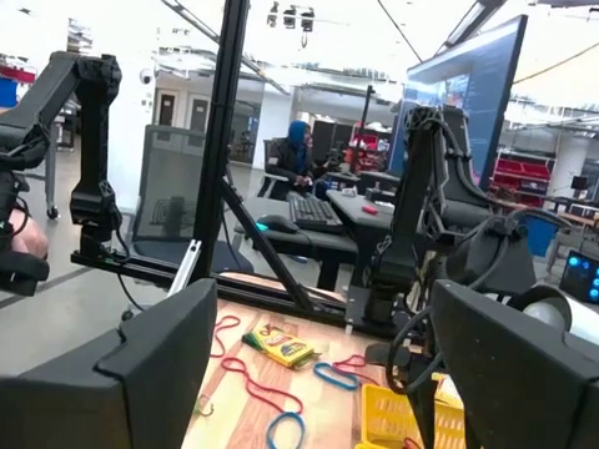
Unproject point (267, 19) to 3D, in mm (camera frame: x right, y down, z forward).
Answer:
(-385, -2472, 4885)

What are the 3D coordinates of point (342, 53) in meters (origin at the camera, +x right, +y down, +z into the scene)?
(0.516, -2.067, 4.922)

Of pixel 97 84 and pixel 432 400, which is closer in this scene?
pixel 432 400

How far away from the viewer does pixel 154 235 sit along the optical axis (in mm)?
2097

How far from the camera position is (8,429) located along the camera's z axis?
0.037m

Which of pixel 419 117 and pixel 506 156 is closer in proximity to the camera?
pixel 419 117

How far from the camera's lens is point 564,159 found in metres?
5.061

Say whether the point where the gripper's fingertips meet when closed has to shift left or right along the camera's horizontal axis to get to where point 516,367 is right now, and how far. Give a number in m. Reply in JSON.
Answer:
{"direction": "right", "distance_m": 0.032}

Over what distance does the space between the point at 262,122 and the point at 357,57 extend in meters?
1.387

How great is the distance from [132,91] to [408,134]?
390.1 centimetres

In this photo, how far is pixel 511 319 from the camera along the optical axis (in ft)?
0.265

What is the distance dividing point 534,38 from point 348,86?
6.762 feet

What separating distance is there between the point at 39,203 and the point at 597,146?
20.683ft

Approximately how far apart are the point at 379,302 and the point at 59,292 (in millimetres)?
2400

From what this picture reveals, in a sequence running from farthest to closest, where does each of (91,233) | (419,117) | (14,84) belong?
(14,84), (91,233), (419,117)

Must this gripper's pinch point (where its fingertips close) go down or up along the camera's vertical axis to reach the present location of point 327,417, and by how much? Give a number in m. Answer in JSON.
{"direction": "down", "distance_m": 0.224}

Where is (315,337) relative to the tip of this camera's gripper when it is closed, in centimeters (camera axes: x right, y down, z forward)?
(2.0, 18.0, 60.8)

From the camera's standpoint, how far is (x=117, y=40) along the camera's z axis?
3.836 metres

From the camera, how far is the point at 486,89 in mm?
1025

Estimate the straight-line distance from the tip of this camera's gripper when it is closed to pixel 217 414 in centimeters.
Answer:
43.5

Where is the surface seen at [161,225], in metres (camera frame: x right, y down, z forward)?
(-0.730, 0.004, 2.128)

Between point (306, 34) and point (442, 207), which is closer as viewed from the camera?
point (442, 207)

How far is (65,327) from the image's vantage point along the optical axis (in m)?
2.111

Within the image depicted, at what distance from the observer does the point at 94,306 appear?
2404 mm

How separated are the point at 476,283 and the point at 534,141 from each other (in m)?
5.506

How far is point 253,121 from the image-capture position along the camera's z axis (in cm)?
493.2

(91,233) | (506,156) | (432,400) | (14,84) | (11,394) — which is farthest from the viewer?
(506,156)
